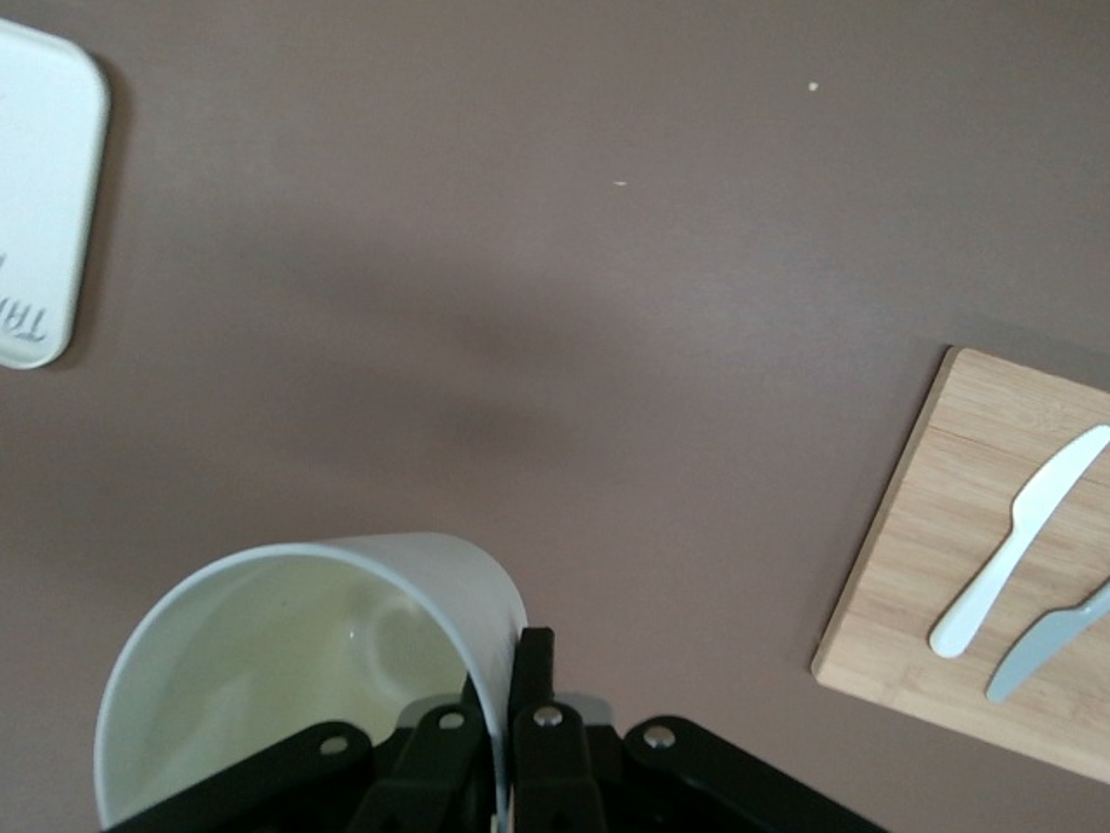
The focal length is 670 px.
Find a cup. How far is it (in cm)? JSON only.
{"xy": [283, 637], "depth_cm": 18.1}
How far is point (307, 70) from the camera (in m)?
0.425
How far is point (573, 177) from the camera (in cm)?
42.1
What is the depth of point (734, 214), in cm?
41.6
